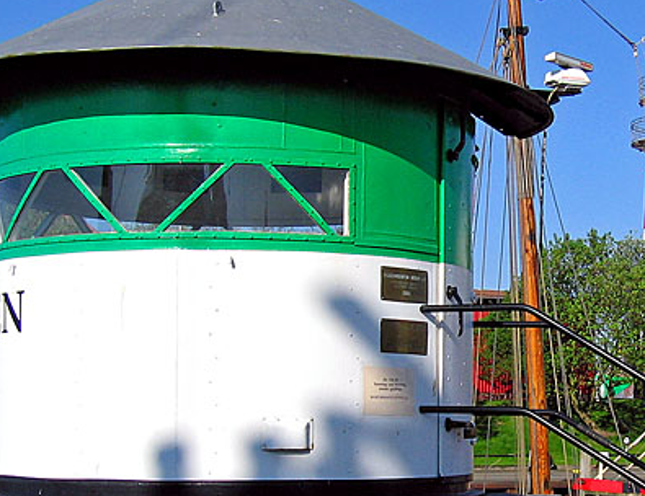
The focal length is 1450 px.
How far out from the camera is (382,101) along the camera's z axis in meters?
8.55

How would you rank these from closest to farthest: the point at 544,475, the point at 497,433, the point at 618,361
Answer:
the point at 618,361 → the point at 544,475 → the point at 497,433

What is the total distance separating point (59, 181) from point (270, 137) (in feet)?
4.23

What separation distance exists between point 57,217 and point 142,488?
5.50 ft

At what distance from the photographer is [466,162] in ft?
30.6

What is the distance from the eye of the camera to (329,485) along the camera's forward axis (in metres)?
8.15

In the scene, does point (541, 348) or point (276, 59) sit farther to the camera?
point (541, 348)

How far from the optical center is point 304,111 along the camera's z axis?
27.2 ft

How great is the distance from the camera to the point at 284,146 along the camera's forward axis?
8254mm

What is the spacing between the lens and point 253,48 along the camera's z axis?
7958 mm

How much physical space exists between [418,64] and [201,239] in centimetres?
157

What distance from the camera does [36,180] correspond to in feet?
28.5

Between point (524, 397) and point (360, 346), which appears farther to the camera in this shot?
point (524, 397)

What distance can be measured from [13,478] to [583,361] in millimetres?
31950

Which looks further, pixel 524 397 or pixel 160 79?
pixel 524 397

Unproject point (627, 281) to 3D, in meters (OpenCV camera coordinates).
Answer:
(8.09, 0.88, 37.98)

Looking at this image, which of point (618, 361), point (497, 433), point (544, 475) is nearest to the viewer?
point (618, 361)

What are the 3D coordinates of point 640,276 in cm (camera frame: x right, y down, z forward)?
(848, 76, 3816)

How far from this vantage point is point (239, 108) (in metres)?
8.23

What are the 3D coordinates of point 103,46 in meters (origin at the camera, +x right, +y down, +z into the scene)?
(-1.19, -1.10, 8.09)

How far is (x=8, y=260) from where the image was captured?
8805 millimetres

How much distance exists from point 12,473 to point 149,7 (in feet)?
9.33

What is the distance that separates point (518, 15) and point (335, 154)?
15240 mm
